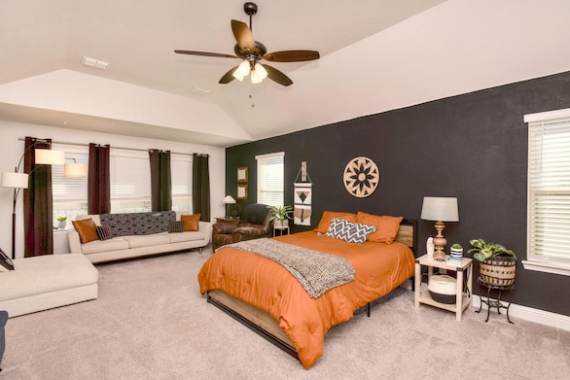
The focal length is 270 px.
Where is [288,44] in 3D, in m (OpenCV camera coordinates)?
(0.04, -1.62, 3.04)

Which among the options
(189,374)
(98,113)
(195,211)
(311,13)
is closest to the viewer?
(189,374)

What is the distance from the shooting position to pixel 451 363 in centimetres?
209

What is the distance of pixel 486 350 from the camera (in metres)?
2.27

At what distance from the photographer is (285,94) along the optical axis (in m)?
4.40

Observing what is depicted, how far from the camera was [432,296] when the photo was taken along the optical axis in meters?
3.01

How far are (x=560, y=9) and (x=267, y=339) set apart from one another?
12.2 ft

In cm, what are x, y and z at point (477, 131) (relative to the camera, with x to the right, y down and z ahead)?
(228, -69, 318)

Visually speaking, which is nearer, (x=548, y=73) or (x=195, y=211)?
(x=548, y=73)

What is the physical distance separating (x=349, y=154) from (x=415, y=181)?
1176mm

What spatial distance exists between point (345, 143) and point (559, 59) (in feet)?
8.62

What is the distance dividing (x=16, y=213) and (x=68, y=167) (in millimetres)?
1169

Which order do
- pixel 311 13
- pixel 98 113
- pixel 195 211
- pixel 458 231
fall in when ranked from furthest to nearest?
pixel 195 211 → pixel 98 113 → pixel 458 231 → pixel 311 13

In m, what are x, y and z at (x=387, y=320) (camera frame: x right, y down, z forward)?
(1.08, 1.37, 2.81)

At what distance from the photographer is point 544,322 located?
270 centimetres

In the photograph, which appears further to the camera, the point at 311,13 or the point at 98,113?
the point at 98,113

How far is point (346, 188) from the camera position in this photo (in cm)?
455

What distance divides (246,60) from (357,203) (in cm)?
289

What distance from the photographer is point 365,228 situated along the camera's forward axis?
3.63 metres

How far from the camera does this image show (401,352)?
2.25 metres

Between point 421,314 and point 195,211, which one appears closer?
point 421,314

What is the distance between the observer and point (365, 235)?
356cm

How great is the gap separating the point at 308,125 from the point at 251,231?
2236mm
